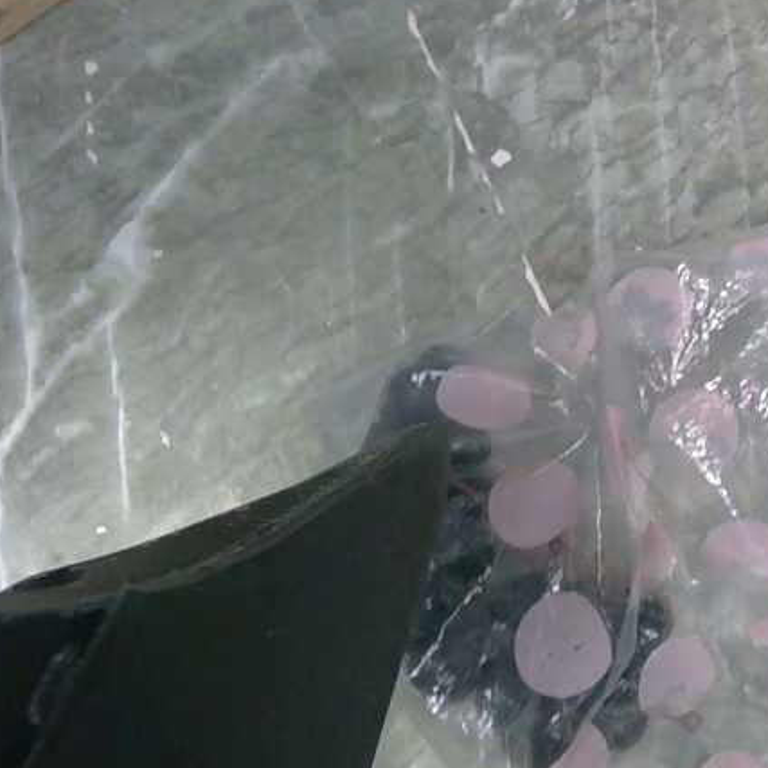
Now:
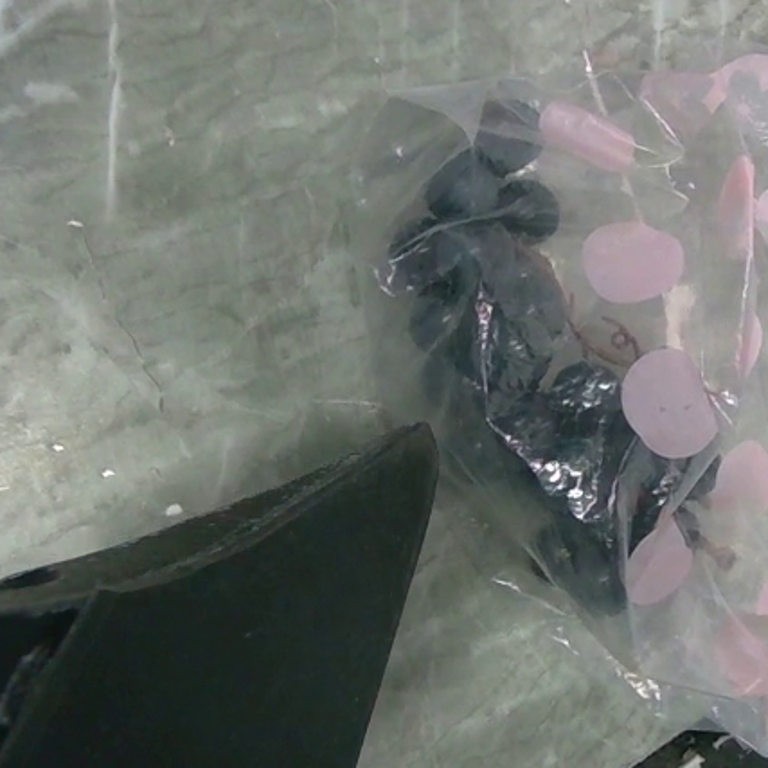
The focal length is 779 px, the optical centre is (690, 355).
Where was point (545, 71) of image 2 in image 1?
[486, 286]
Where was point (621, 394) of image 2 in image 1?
[514, 647]
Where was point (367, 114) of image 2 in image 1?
[325, 374]
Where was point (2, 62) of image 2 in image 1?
[36, 415]
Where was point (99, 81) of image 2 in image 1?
[108, 410]
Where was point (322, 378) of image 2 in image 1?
hidden
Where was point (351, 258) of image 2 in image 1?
hidden
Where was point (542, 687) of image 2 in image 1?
out of view
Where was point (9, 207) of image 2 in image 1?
[53, 529]
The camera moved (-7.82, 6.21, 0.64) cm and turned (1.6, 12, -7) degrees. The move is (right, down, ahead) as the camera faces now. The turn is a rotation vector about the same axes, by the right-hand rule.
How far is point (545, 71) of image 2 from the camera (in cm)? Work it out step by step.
In image 1: (486, 286)
Lens distortion: small
Without the rotation = (486, 286) rotated by (-1.6, -12, 7) degrees = (310, 266)
Disparity in x = 310 - 545 = -235 px
Pixels from centre = 310 - 690 = -380 px
Depth = (focal length × move right - pixels from centre × move ahead) / disparity = (779 × (-7.82) - (-380) × 0.64) / (-235) = (-6091.78 - (-243.2)) / (-235) = -5848.58 / (-235) = 24.9 cm
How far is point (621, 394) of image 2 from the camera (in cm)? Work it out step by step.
In image 1: (514, 647)
Lens distortion: small
Without the rotation = (514, 647) rotated by (-1.6, -12, 7) degrees = (288, 660)
Disparity in x = 288 - 621 = -333 px
Pixels from centre = 288 - 690 = -402 px
Depth = (focal length × move right - pixels from centre × move ahead) / disparity = (779 × (-7.82) - (-402) × 0.64) / (-333) = (-6091.78 - (-257.28)) / (-333) = -5834.5 / (-333) = 17.5 cm
